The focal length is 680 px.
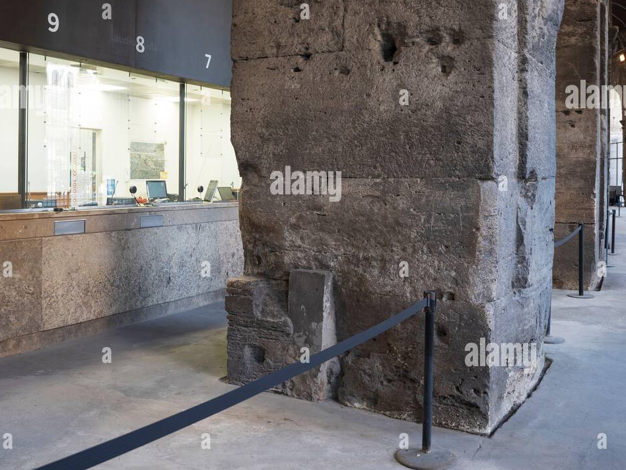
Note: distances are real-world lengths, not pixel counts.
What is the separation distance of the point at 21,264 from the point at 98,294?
0.93m

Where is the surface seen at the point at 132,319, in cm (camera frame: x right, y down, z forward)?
(-182, 85, 684)

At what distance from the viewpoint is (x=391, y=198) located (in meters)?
4.24

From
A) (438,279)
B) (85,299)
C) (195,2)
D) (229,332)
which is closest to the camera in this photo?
(438,279)

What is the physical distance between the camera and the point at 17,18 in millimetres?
5867

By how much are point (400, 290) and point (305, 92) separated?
57.4 inches

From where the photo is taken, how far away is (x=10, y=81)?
19.5ft

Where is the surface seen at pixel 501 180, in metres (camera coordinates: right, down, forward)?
(1.14, -0.33, 4.10)

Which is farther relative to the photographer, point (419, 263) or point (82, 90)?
point (82, 90)

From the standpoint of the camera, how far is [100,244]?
250 inches

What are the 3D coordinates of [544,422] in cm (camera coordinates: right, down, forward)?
(140, 113, 414)

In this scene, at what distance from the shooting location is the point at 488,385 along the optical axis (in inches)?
155

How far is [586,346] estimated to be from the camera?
590 centimetres

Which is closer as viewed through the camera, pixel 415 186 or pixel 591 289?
pixel 415 186

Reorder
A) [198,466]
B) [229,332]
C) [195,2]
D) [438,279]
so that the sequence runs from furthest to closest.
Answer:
[195,2] → [229,332] → [438,279] → [198,466]

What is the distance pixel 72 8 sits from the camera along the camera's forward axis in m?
6.41

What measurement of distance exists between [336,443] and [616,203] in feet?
86.7

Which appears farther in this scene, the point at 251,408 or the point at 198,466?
the point at 251,408

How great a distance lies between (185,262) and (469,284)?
417 cm

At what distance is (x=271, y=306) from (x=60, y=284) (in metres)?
2.32

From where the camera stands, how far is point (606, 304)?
769cm

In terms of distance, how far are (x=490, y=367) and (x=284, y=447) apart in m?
1.27

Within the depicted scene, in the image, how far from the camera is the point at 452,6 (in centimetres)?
399
